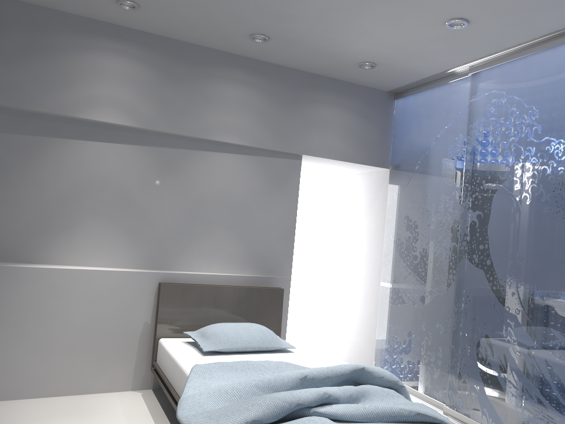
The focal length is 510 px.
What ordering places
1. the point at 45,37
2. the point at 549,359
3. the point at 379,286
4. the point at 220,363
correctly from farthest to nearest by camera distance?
the point at 379,286, the point at 45,37, the point at 549,359, the point at 220,363

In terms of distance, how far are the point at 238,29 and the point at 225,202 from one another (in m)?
1.39

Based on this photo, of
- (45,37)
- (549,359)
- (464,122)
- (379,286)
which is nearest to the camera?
(549,359)

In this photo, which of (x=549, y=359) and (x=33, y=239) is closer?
(x=549, y=359)

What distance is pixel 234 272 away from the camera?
14.3 feet

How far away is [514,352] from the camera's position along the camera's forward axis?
3.45 metres

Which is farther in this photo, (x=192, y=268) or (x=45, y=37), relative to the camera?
(x=192, y=268)

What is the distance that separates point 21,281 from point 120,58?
5.84ft

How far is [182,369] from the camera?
3.14m

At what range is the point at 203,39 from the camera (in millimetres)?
4053

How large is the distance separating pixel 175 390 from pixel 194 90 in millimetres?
2301

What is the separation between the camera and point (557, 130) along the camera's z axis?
130 inches

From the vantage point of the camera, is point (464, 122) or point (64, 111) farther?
point (464, 122)

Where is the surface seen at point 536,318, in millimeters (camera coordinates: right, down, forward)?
(1638, 687, 3316)

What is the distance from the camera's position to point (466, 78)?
415 cm

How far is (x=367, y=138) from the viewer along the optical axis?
16.1 feet

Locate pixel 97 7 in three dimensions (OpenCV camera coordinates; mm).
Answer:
(-1304, -1440, 3608)

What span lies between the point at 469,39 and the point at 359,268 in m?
2.57

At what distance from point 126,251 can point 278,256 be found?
1300 mm

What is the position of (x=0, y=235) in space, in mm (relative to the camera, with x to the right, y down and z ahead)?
(-2006, 169, 3668)

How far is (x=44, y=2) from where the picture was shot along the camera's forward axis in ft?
11.8

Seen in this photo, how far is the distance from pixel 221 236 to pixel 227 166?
1.95ft

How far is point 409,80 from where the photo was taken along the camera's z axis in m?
4.60
